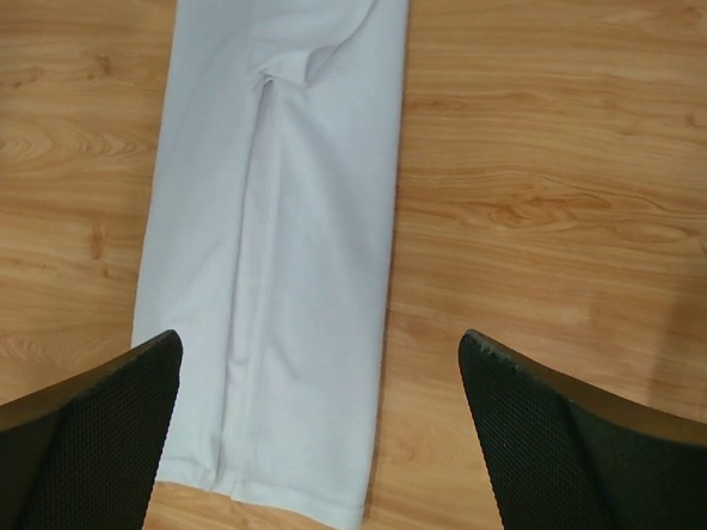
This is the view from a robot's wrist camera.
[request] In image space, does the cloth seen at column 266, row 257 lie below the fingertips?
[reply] No.
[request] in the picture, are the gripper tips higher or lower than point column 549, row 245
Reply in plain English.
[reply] In the picture, the gripper tips appear lower than point column 549, row 245.
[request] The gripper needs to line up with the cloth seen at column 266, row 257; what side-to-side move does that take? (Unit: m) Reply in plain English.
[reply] The left/right gap between the gripper fingers and the cloth seen at column 266, row 257 measures 0.05 meters left.
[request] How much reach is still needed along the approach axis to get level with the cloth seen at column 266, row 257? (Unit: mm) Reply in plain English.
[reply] The remaining forward travel before the fingers are even with the cloth seen at column 266, row 257 is 195 millimeters.
